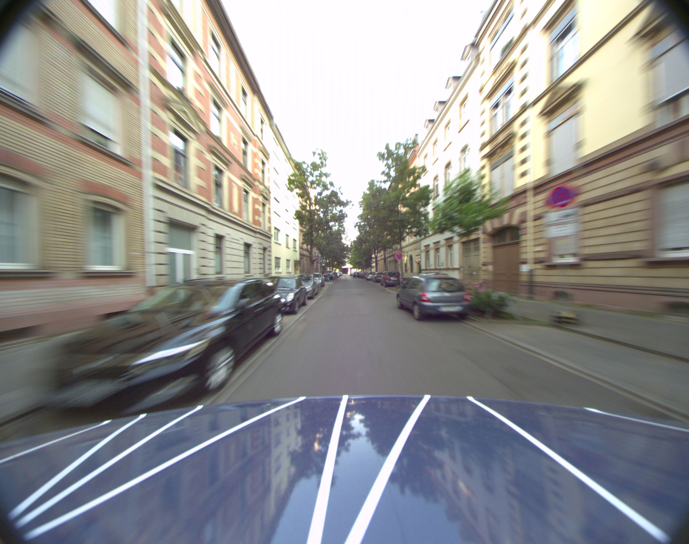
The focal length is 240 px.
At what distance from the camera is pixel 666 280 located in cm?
632

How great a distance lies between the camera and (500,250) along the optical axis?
13.5m

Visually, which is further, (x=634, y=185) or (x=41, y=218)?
(x=634, y=185)

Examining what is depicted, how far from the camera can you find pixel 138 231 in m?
7.70

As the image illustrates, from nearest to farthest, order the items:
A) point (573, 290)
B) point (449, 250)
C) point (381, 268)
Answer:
point (573, 290), point (449, 250), point (381, 268)

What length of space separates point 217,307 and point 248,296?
123 centimetres

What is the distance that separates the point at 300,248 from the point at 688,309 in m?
32.0

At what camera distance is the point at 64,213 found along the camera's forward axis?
5.69 metres

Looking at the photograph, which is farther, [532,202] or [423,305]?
[532,202]

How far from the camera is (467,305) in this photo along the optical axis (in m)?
7.10

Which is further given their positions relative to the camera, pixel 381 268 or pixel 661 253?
pixel 381 268

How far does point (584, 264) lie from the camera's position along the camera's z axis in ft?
27.9

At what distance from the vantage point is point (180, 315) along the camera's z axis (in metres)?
4.67

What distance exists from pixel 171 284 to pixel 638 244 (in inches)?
600

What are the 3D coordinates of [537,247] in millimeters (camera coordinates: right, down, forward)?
(8394, -1190, 10579)

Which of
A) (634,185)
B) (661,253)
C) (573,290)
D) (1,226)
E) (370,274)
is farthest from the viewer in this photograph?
(370,274)

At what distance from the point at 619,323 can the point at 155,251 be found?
46.5 feet

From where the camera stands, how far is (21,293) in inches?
193

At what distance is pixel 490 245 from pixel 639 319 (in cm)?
789

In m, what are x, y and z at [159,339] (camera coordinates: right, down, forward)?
(-2.27, 0.79, 2.95)

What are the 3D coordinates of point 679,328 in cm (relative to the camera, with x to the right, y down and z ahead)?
(824, 132, 597)

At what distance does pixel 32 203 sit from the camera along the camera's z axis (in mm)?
5118

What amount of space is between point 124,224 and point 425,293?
922 centimetres
